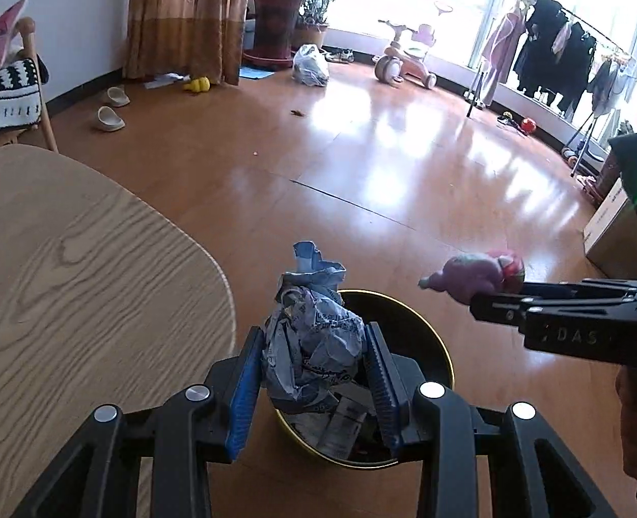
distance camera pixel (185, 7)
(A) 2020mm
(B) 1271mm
B
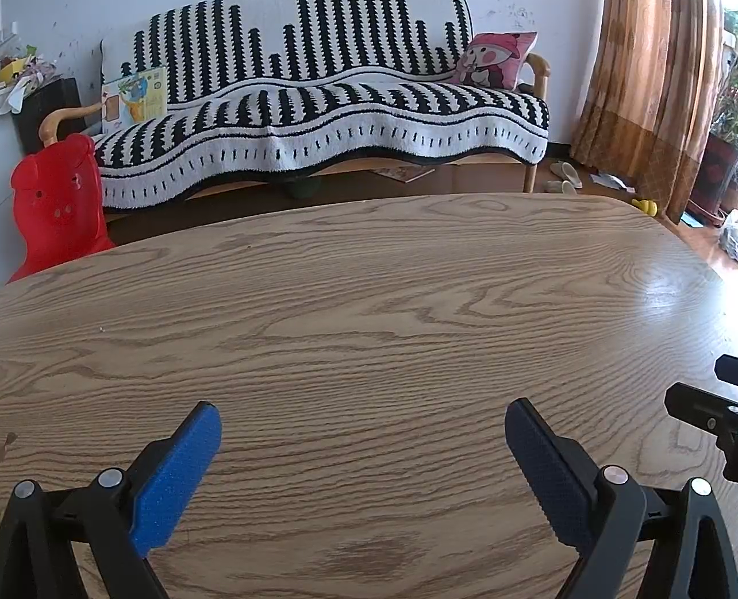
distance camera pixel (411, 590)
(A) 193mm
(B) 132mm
B
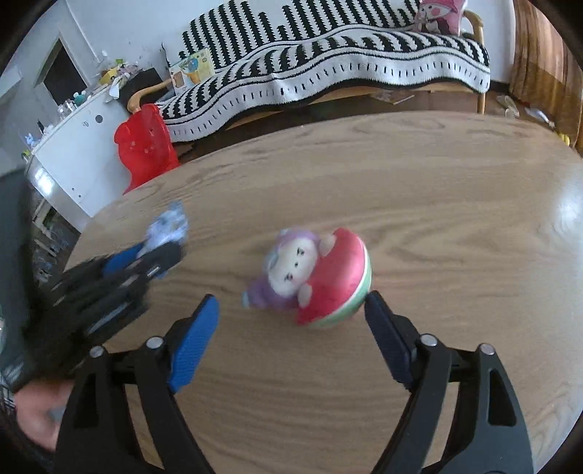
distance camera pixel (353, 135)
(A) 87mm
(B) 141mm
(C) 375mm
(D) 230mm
D
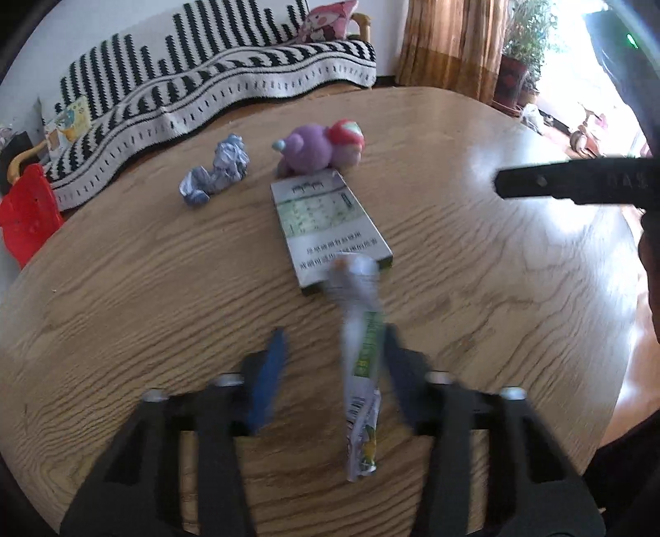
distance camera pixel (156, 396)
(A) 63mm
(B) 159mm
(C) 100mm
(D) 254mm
A
